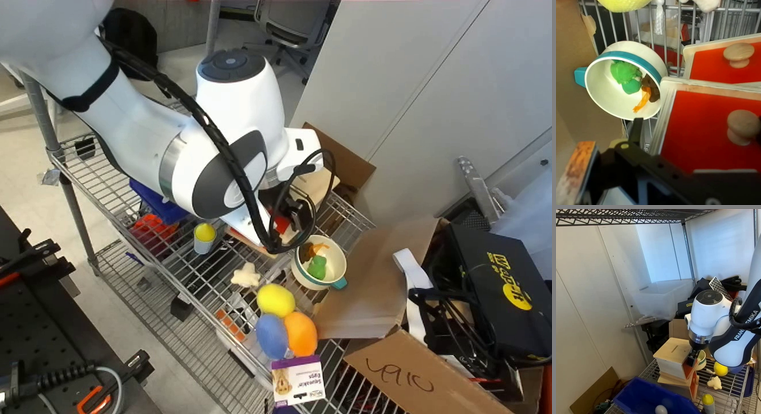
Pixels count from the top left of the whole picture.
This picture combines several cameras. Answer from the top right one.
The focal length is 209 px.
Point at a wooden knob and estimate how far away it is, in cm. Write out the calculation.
Pixel: (742, 125)
Edges: (743, 145), (744, 110)
Span in pixels = sqrt((744 - 743)^2 + (145 - 110)^2) = 35 px
Actual span: about 2.7 cm
Distance = focal length * actual span / span in pixels = 209 * 2.7 / 35 = 16.1 cm
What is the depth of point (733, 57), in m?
0.238
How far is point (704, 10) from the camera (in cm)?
25.0
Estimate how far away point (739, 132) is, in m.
0.150
